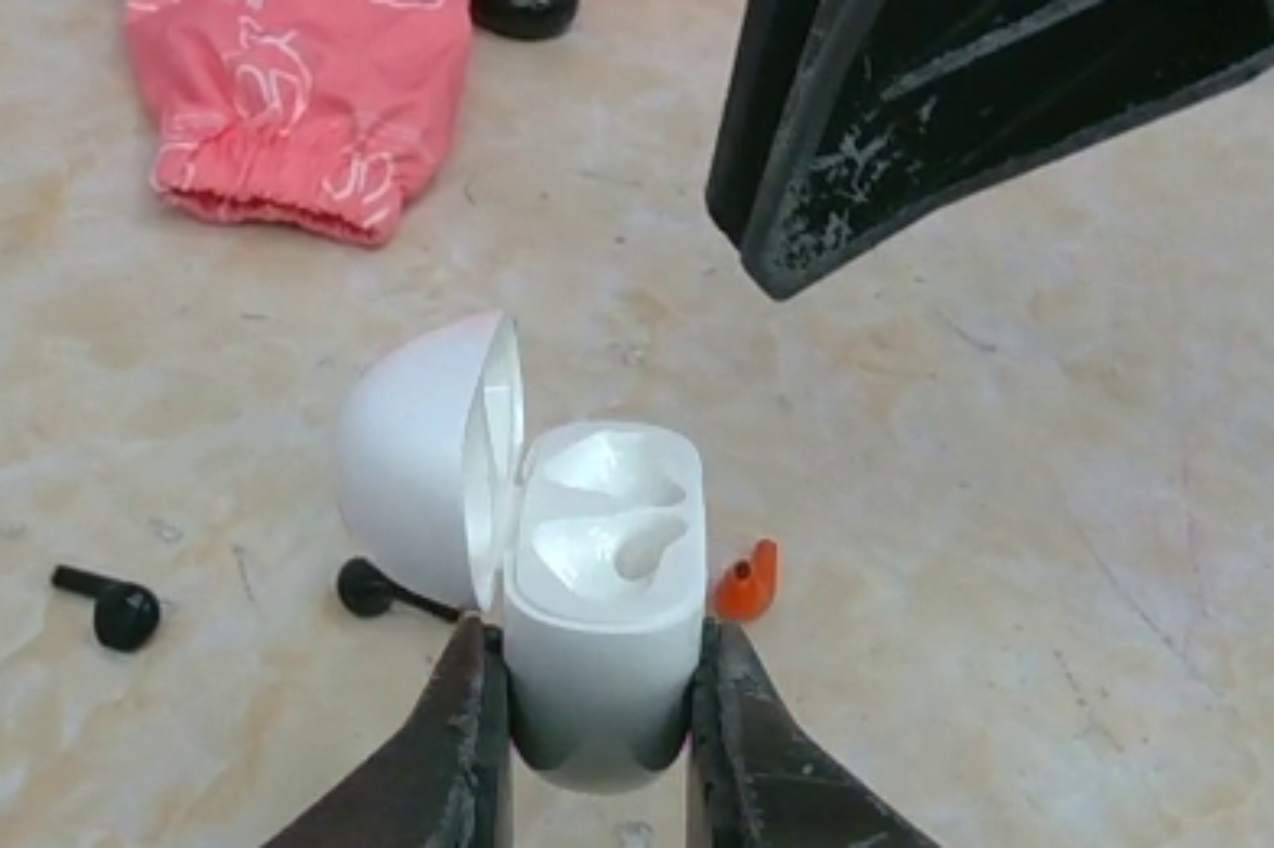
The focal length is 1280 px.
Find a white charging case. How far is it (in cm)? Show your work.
Location: (583, 524)
Edges: (409, 346), (685, 699)
Apparent size = √((685 − 409)² + (699 − 346)²) = 448 px
True size ≈ 4.7 cm
Distance from the camera = focal length × true size ÷ apparent size = 1280 × 4.7 ÷ 448 = 13.4 cm
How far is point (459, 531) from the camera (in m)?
0.121
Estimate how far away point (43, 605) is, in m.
0.310
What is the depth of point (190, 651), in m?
0.307
